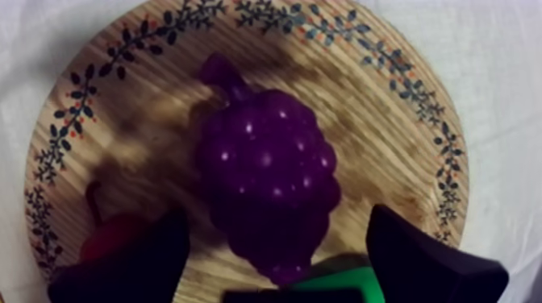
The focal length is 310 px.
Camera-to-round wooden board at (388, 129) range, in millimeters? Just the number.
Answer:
194
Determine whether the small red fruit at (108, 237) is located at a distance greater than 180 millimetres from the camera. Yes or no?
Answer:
no
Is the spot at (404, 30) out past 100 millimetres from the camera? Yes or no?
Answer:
yes
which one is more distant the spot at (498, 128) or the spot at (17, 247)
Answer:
spot at (498, 128)
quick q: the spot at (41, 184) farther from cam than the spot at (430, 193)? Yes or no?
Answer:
no
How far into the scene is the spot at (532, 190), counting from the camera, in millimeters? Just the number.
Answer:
245
